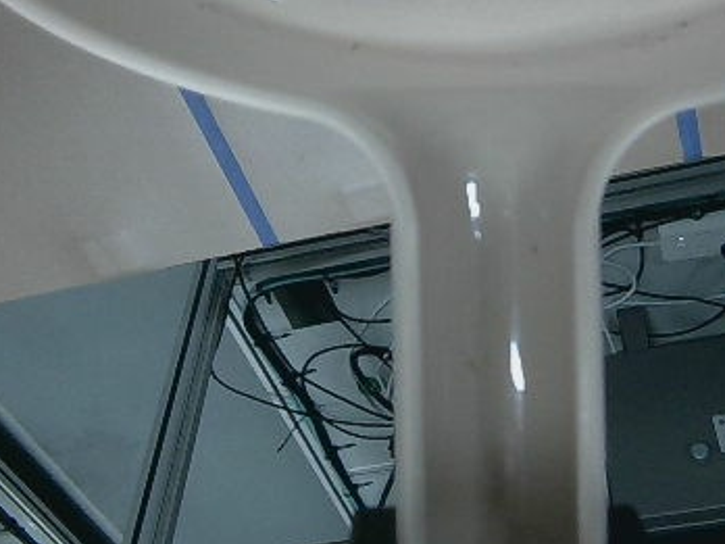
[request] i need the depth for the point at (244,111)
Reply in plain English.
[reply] The estimated depth of the point at (244,111) from the camera is 48.1 centimetres.
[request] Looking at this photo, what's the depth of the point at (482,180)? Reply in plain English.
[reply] The distance from the camera to the point at (482,180) is 14.4 centimetres.
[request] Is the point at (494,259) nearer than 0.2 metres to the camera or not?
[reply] Yes.
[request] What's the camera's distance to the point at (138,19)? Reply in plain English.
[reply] The depth of the point at (138,19) is 16.3 centimetres.
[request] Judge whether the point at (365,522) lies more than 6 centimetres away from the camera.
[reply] Yes.
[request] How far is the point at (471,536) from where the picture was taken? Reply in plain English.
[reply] Seen from the camera, the point at (471,536) lies at a depth of 13.2 centimetres.
